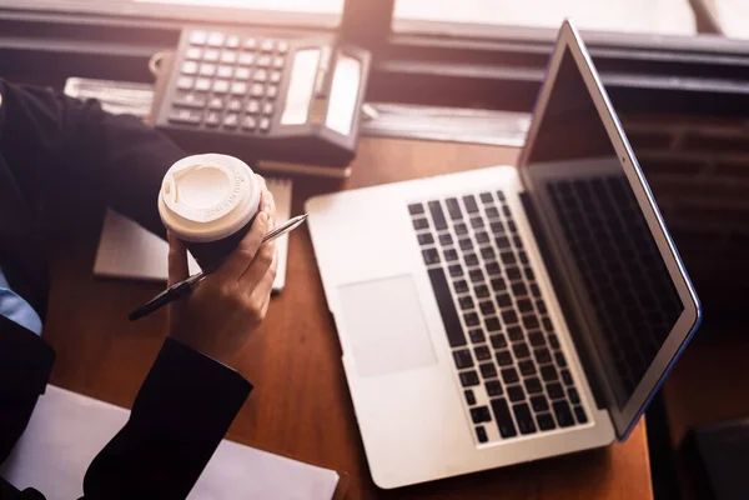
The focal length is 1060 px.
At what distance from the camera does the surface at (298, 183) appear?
Estimated at 42.4 inches.
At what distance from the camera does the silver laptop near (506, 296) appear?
Estimated at 40.0 inches.
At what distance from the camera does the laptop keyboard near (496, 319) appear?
Estimated at 39.5 inches.
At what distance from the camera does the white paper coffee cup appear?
Estimated at 32.3 inches.
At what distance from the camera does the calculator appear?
Estimated at 41.4 inches.
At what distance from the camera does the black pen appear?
Estimated at 33.7 inches.
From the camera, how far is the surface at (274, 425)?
It's 37.9 inches away.
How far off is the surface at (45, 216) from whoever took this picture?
The depth is 41.6 inches.
